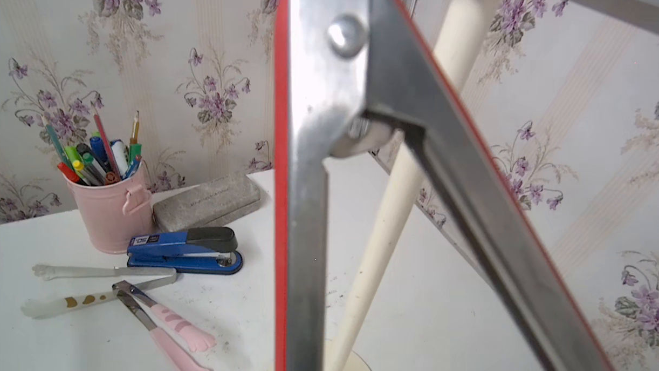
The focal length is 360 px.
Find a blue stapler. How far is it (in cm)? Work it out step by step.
Position in the image: (199, 249)
Edges: (128, 253), (236, 250)
Span in pixels = √((236 - 128)² + (253 - 250)²) = 108 px
Real span ≈ 14.7 cm
Depth = focal length × real span / span in pixels = 360 × 14.7 / 108 = 49.0 cm
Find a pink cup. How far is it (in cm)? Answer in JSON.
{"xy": [112, 207], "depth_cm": 46.8}
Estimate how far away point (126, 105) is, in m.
0.564
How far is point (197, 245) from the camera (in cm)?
49.3
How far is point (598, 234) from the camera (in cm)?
46.1
